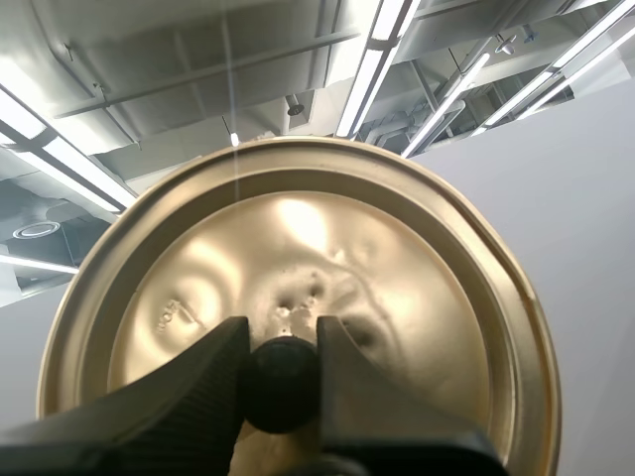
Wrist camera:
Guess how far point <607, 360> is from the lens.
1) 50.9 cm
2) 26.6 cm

1) 50.9 cm

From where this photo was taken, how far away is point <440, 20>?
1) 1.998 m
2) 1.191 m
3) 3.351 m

1) 1.998 m

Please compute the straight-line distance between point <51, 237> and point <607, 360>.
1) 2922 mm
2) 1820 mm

1) 2922 mm

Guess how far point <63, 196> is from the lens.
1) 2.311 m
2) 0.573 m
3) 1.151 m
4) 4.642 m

1) 2.311 m

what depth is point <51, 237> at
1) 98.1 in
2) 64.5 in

1) 98.1 in

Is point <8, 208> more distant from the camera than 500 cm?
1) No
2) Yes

1) No

